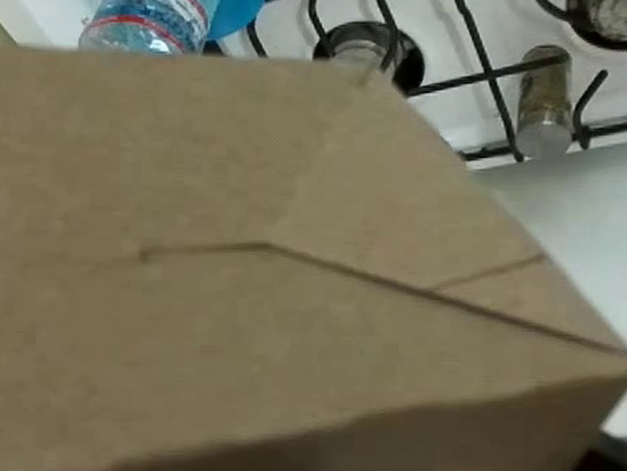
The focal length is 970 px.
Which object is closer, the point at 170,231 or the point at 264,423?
the point at 264,423

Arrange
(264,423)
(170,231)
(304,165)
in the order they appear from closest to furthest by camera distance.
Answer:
(264,423) → (170,231) → (304,165)

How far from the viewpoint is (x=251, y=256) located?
0.128 m

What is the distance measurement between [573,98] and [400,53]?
146 mm

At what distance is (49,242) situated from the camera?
0.396ft

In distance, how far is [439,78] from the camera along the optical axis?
833 millimetres

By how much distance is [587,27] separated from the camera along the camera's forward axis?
772 millimetres

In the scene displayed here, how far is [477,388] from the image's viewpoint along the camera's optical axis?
0.391ft

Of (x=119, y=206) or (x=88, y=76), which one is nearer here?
(x=119, y=206)

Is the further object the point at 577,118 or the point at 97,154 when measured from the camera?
the point at 577,118

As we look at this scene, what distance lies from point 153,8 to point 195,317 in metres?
0.422

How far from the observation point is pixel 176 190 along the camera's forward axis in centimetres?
13.6

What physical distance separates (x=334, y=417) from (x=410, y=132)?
0.068 m

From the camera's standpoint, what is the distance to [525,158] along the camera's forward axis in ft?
2.927

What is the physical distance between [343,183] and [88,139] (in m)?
0.038

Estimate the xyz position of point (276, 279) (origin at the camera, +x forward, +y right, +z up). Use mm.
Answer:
(126, -5, -6)

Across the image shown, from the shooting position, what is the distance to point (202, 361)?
11.1 centimetres

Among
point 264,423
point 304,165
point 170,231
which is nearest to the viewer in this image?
point 264,423

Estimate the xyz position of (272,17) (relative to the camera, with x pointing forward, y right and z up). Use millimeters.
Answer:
(803, -34, 175)

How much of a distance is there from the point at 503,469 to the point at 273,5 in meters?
0.697

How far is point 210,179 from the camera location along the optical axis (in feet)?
0.459

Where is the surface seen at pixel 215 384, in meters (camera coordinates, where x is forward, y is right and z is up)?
(0.109, -0.011, -0.017)
